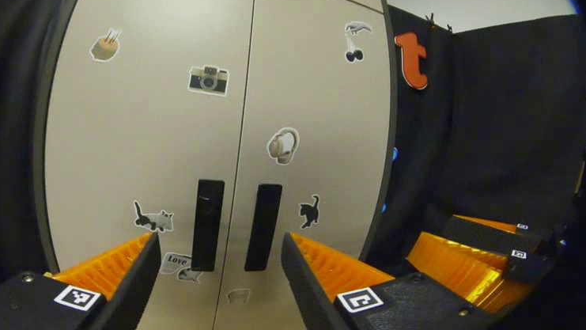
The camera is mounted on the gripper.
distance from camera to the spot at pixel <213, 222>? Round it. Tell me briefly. 29 centimeters from the camera.
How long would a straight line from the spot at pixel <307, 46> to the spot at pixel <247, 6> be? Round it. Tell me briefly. About 10 centimeters.
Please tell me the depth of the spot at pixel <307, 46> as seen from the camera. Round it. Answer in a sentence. Its depth is about 31 centimeters.
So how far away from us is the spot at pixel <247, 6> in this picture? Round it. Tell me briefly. Roughly 27 centimeters from the viewpoint.
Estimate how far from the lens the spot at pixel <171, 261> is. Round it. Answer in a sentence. I'd say 29 centimeters.
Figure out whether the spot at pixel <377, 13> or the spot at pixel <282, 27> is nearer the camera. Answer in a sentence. That's the spot at pixel <282, 27>.
